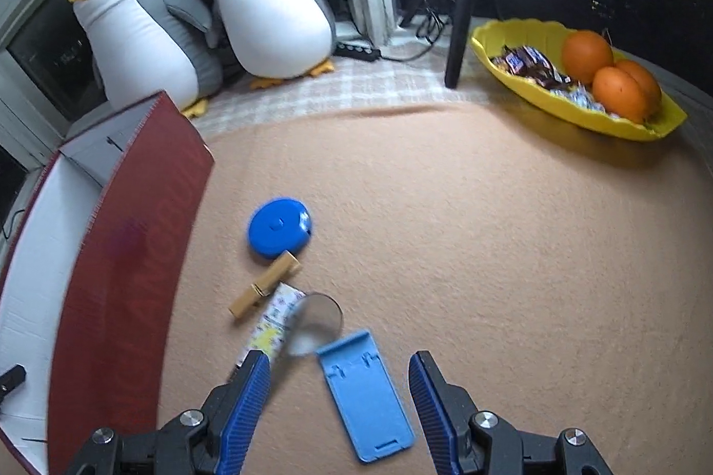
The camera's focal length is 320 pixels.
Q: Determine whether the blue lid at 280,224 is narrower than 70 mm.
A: yes
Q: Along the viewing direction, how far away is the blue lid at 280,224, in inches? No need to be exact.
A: It's 9 in away.
